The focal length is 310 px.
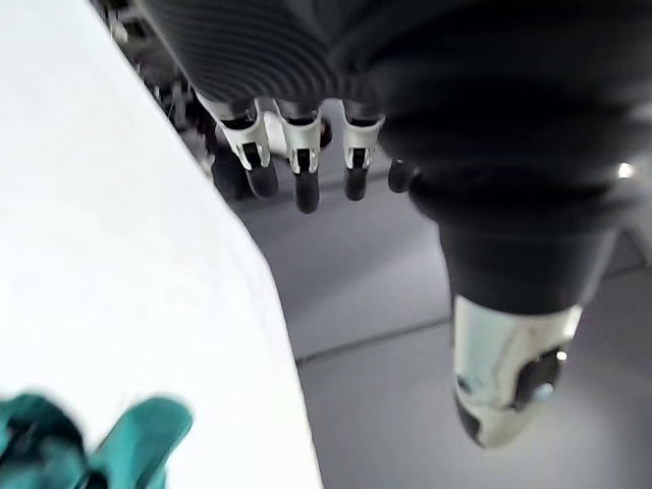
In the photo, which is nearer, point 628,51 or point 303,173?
point 628,51

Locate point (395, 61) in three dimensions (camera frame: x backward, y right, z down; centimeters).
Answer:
(-5.5, 1.1, -3.4)

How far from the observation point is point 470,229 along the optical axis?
0.067m

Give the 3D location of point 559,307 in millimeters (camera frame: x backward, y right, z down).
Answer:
(-71, 52, 12)

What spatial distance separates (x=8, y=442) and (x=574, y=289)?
0.159 meters

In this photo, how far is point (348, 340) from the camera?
1.150 meters

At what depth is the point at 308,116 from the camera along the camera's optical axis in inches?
5.14

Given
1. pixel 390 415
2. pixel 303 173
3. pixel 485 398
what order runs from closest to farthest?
pixel 485 398 → pixel 303 173 → pixel 390 415

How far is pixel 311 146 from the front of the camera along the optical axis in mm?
160

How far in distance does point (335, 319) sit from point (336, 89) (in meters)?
1.141

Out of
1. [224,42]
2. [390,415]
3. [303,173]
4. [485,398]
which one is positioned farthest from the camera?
[390,415]

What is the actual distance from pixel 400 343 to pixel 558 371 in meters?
1.070

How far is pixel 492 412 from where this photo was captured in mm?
103

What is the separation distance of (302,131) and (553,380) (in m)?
0.138

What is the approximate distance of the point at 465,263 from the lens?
3.07 inches

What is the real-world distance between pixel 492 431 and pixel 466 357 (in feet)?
0.128

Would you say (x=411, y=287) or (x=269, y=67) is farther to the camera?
(x=411, y=287)

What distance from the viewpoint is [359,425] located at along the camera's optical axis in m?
1.035

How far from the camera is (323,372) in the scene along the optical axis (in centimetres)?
109.1

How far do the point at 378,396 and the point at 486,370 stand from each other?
1075 millimetres

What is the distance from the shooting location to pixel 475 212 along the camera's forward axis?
6.3cm

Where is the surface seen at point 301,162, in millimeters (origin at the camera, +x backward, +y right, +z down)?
(-173, -19, -51)

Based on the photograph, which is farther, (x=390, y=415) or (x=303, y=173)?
(x=390, y=415)
